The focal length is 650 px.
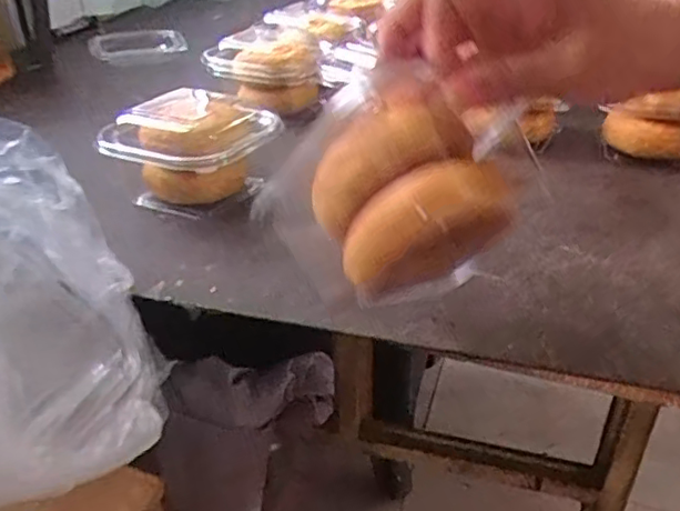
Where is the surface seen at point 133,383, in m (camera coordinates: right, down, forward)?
(-0.136, 0.084, 0.429)

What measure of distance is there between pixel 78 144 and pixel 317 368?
464mm

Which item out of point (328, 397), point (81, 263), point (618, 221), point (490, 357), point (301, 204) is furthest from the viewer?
point (328, 397)

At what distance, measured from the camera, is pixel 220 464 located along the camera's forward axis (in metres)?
0.765

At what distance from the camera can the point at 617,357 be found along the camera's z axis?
1.347ft

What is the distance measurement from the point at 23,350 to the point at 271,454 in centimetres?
39.8

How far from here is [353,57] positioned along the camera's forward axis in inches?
30.93

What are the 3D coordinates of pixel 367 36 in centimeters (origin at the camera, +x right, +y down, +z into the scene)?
(3.7, -29.2, 86.8)

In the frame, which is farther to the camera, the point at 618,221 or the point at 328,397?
the point at 328,397

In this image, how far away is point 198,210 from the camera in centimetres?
60.0

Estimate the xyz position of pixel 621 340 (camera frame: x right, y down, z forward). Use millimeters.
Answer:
(185, 56, 428)

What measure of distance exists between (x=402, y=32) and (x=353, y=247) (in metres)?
0.106

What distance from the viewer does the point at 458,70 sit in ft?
1.002

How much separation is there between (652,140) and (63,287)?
0.587 metres

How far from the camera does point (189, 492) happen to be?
0.771 metres

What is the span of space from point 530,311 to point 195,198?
319mm

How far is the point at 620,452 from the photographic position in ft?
2.108

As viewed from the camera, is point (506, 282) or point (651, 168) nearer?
point (506, 282)

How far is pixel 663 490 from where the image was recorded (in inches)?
42.43

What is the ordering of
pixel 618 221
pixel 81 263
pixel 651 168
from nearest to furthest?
1. pixel 81 263
2. pixel 618 221
3. pixel 651 168

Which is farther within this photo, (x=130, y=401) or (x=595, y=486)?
(x=595, y=486)

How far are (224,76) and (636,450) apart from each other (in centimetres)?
61.0

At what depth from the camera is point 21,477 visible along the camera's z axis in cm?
32.8
